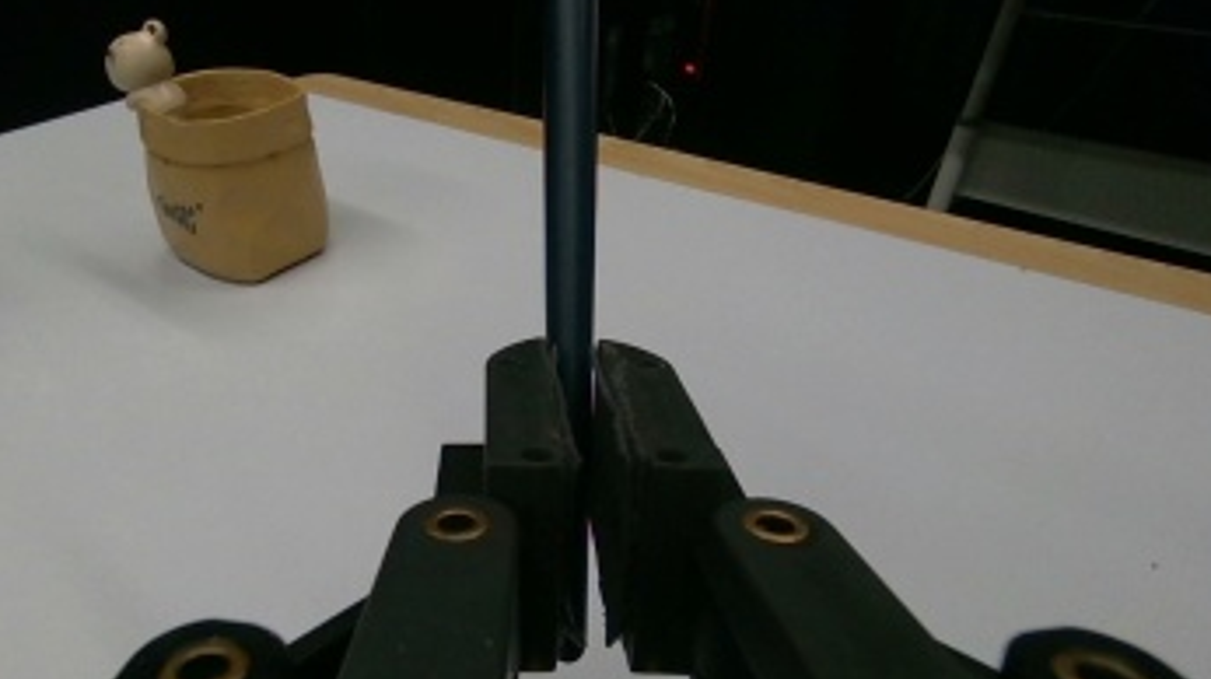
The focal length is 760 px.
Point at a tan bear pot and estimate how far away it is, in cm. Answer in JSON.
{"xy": [236, 190], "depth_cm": 32.5}
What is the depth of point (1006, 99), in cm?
138.6
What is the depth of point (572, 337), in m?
0.096
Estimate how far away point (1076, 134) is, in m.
1.351
